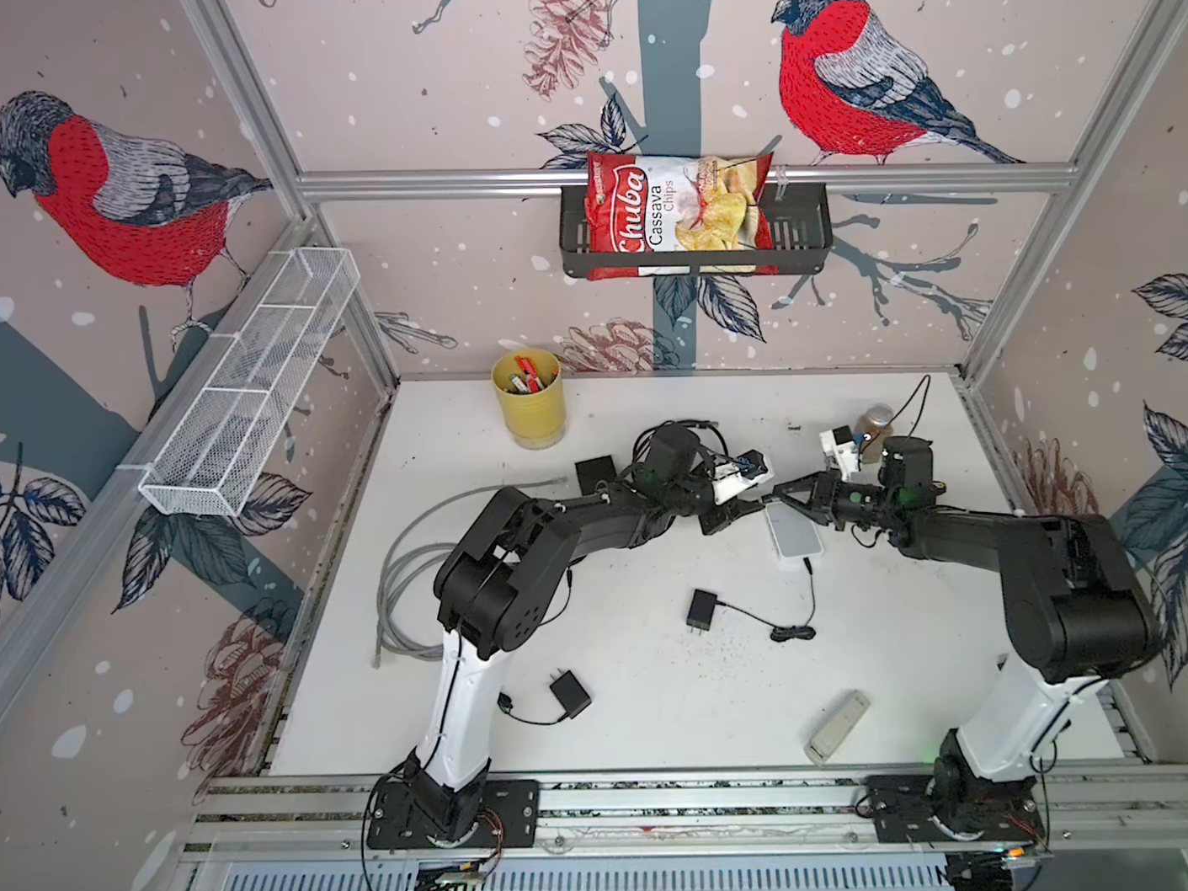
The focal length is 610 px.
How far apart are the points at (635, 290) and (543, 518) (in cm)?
64.8
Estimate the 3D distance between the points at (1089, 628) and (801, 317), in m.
0.795
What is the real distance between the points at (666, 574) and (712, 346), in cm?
49.3
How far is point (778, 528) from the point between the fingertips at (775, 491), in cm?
8.0
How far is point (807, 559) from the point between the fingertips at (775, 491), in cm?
12.4
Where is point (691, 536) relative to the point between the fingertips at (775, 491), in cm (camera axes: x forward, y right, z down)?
-5.0, -13.1, 5.9
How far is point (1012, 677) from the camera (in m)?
0.572
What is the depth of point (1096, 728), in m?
0.818
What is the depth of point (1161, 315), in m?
0.798
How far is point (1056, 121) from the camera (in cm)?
89.8
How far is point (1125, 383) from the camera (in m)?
0.874
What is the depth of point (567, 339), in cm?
122.2
